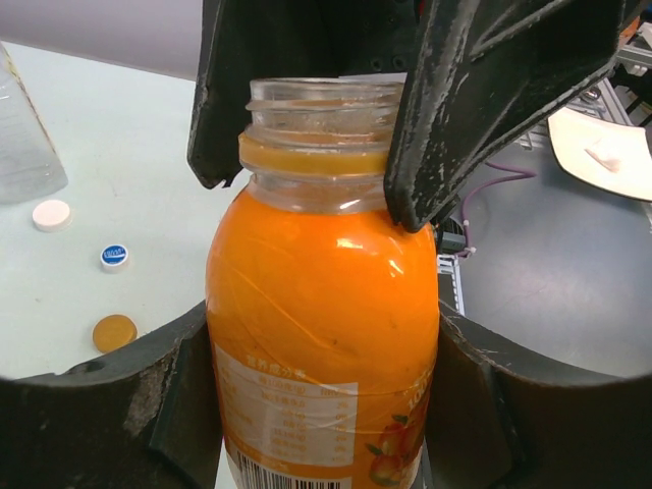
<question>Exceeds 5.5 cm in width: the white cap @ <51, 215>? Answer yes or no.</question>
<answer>no</answer>
